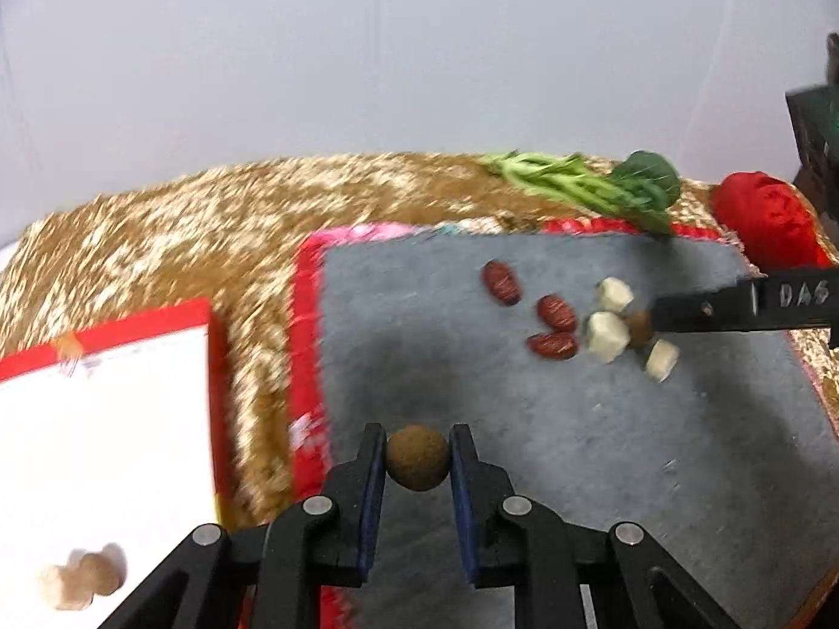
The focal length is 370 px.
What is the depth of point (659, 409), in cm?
19.4
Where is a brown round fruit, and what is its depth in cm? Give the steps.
Pixel: (417, 457)
Opposite edges: (417, 423), (417, 491)
Span in the image = 491 - 423 = 68 px
True span ~ 2.0 cm
Distance = focal length * true span / span in the image = 370 * 2.0 / 68 = 10.9 cm
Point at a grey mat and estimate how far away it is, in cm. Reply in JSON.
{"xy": [633, 474], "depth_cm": 16.8}
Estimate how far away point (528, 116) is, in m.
0.31
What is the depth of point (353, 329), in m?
0.20
